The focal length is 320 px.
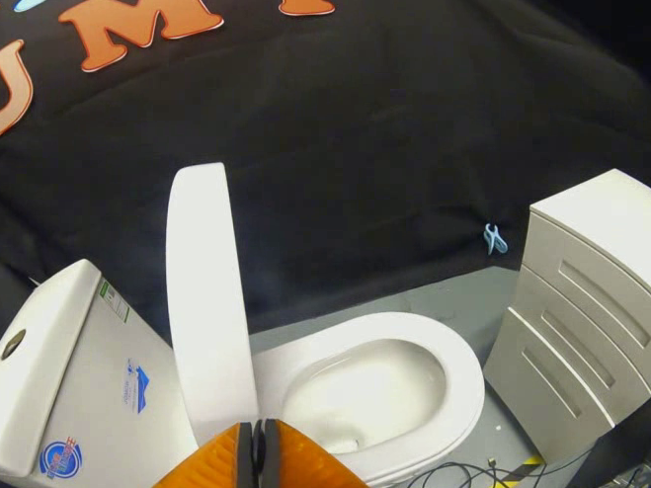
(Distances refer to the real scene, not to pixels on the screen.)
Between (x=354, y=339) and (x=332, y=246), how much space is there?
573 millimetres

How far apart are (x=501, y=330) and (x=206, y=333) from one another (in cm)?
71.3

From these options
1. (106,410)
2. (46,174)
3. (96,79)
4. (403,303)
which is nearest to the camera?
(106,410)

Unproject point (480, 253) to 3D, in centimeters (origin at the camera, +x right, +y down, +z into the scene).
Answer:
(66.8, 1.6, 127.7)

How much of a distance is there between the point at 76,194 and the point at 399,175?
979 mm

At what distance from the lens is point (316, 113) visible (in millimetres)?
833

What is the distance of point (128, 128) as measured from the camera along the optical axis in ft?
2.24

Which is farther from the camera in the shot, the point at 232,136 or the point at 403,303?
the point at 403,303

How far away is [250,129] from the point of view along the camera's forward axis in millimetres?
804

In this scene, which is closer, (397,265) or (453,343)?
(453,343)

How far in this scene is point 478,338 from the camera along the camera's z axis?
97.6 centimetres

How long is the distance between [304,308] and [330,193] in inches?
20.97

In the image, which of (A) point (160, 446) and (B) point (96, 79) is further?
(B) point (96, 79)

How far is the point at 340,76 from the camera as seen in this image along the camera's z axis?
31.19 inches

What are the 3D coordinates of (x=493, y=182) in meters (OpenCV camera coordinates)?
(0.670, -0.304, 1.139)

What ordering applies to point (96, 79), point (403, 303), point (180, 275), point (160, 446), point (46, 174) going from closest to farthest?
point (180, 275), point (160, 446), point (96, 79), point (46, 174), point (403, 303)

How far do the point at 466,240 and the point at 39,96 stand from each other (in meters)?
1.57

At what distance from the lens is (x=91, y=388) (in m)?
0.24

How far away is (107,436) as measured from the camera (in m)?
0.22

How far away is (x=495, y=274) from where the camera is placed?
127.6 centimetres

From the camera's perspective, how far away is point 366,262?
1186mm

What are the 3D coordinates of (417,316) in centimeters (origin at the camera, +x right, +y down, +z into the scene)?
(17.5, 14.6, 57.3)

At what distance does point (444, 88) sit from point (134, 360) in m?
1.15
